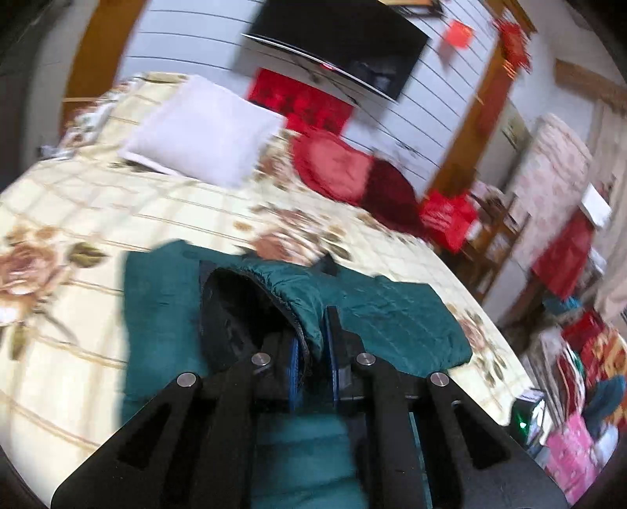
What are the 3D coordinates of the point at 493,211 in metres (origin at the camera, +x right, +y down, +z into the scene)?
(1.045, -0.259, 1.076)

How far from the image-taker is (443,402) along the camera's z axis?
0.052 meters

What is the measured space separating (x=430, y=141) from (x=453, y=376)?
4.209ft

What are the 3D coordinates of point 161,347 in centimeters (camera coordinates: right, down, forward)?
(-14.2, 8.6, 18.8)

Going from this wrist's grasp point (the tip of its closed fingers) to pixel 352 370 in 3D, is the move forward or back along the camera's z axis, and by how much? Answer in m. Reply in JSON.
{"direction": "back", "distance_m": 0.059}

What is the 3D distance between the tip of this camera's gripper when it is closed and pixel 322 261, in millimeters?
309

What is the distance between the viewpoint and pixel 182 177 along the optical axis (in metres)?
0.563

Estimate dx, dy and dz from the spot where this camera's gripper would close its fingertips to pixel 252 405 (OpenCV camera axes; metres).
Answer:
(-0.016, 0.007, -0.073)

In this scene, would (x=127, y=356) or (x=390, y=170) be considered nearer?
(x=127, y=356)

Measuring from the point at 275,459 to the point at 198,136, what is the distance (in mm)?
728

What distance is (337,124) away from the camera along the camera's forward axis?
103.3 centimetres

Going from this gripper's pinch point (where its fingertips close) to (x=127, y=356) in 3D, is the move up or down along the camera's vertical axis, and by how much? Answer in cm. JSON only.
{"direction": "down", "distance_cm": 6.0}

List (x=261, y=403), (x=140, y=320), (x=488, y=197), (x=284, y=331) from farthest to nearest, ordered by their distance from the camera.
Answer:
1. (x=488, y=197)
2. (x=140, y=320)
3. (x=284, y=331)
4. (x=261, y=403)

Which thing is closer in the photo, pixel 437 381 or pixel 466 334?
pixel 437 381

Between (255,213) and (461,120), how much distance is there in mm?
1398

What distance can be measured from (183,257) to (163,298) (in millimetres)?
69

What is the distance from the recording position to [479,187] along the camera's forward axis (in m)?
1.175

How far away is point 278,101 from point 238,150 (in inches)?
17.77

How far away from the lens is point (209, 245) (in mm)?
396

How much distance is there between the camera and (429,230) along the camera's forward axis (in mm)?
1282

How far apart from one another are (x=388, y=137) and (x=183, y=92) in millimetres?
998

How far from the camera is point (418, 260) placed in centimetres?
77.9

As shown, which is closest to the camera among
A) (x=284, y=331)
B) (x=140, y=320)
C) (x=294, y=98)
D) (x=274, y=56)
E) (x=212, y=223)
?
(x=284, y=331)

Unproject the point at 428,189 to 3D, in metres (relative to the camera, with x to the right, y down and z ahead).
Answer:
(0.745, -0.425, 1.360)

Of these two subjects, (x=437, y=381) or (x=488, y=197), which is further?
(x=488, y=197)

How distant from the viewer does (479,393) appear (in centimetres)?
33.9

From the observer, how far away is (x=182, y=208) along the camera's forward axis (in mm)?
452
